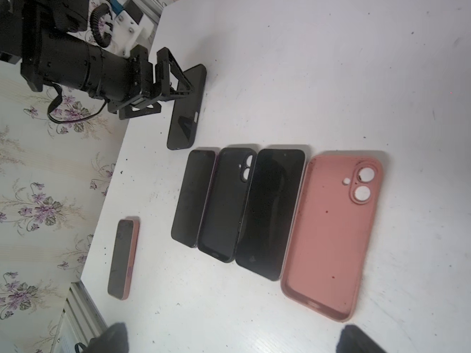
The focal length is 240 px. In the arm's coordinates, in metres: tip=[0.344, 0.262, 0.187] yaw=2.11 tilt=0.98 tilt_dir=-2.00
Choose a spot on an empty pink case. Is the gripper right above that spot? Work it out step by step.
Empty pink case: pixel (332, 239)
Spot straight below the gripper: (350, 299)
Error right in the picture ≈ -0.008 m
Error up in the picture ≈ 0.054 m
Picture right, in the arm's axes = (cos(yaw), sin(yaw)) = (cos(2.11), sin(2.11)) = (-0.513, 0.858)
Picture up, in the arm's axes = (-sin(yaw), cos(yaw)) = (-0.858, -0.513)
Move = error right × picture right + error up × picture up = -0.008 × (-0.513, 0.858) + 0.054 × (-0.858, -0.513) = (-0.042, -0.035) m
Target = tip + move = (0.344, 0.262) + (-0.042, -0.035) = (0.302, 0.227) m
Length of the move = √((-0.042)² + (-0.035)²) = 0.055 m
Lined up (within 0.02 m)? 0.055 ≥ 0.02, so no
